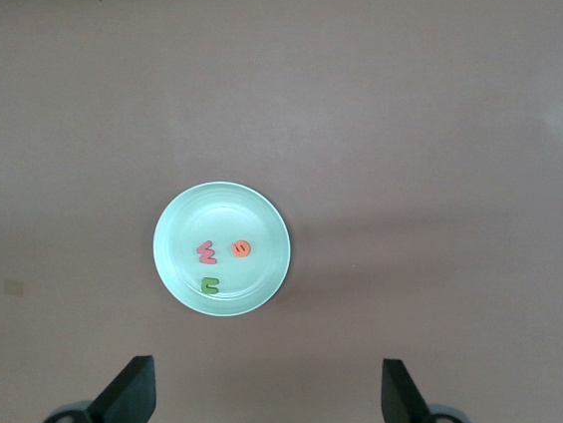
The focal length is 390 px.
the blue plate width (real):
7.8 in.
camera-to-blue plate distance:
22.8 in.
